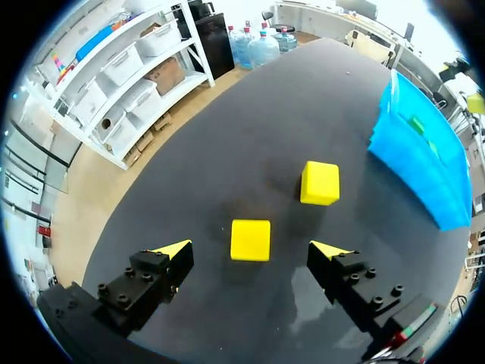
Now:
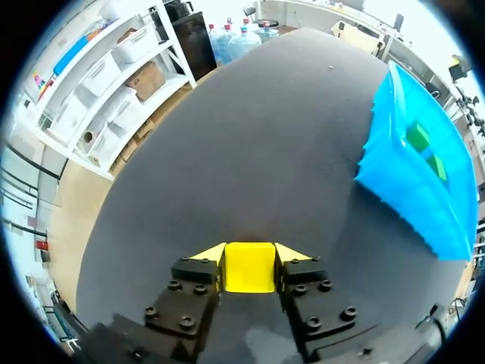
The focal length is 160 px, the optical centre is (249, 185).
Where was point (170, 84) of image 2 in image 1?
[189, 81]
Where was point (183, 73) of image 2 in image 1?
[202, 71]
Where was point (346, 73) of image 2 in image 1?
[360, 79]
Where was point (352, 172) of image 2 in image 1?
[366, 146]
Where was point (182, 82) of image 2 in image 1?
[200, 79]
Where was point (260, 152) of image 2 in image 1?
[302, 126]
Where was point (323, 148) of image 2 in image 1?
[345, 128]
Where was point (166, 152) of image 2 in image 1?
[224, 120]
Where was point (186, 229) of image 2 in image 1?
[247, 176]
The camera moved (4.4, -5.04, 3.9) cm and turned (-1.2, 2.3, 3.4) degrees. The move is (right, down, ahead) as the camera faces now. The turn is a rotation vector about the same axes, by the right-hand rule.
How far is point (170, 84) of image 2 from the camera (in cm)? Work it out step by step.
Same point in image 1: (189, 81)
Lens distortion: too large to triangulate
Depth by eye ≈ 104.1 cm
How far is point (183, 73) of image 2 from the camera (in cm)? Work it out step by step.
Same point in image 1: (202, 71)
Lens distortion: too large to triangulate
Depth by eye ≈ 112.2 cm
